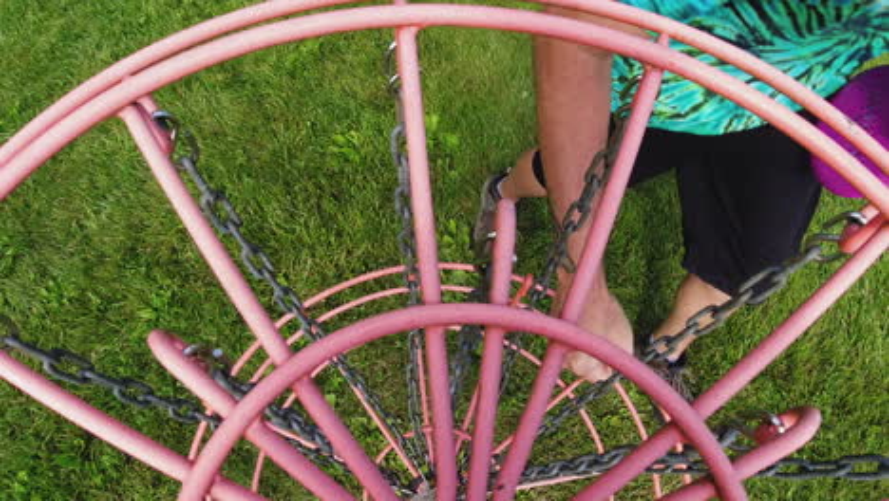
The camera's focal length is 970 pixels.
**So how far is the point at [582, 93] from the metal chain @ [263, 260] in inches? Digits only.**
14.0

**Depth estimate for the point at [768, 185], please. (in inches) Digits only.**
43.0

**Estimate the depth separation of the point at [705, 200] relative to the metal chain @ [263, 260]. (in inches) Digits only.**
14.9

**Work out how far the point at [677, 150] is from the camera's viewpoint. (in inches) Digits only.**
46.2

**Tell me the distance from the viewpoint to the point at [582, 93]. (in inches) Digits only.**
37.1

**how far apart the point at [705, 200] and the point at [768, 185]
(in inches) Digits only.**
4.1

